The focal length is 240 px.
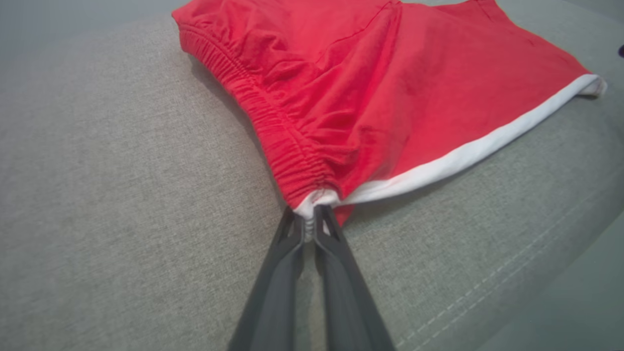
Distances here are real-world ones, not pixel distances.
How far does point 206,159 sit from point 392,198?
0.108 metres

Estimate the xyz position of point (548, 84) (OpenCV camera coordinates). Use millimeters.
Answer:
(191, -74, 191)

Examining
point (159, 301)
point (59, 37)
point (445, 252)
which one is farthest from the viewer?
point (59, 37)

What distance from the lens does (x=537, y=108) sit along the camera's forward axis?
0.577 ft

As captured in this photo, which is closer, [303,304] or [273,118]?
[303,304]

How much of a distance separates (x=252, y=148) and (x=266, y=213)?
1.70 inches

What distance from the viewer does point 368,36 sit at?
182 millimetres

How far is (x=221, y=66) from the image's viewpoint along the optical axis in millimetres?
151

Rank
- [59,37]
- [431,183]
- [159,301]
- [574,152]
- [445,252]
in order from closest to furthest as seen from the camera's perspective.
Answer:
[159,301], [445,252], [431,183], [574,152], [59,37]

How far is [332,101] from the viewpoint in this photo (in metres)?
0.143

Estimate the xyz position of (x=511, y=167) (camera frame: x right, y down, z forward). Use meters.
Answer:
(0.131, -0.006, 0.156)

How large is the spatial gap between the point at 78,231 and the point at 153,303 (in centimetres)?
5.5

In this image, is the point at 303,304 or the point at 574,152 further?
the point at 574,152

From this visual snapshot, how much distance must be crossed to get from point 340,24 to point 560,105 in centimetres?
18.7

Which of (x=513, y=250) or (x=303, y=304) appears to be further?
(x=513, y=250)

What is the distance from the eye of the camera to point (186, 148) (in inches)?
5.71

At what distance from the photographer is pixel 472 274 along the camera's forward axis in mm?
120

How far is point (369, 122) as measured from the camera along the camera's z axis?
0.135m

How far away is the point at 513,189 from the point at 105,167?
24.2 cm

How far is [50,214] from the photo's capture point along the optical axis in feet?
0.384

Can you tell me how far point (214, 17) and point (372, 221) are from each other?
168 mm

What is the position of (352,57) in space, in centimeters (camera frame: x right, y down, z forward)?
(2.7, -7.9, 16.7)

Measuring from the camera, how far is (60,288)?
9.9cm
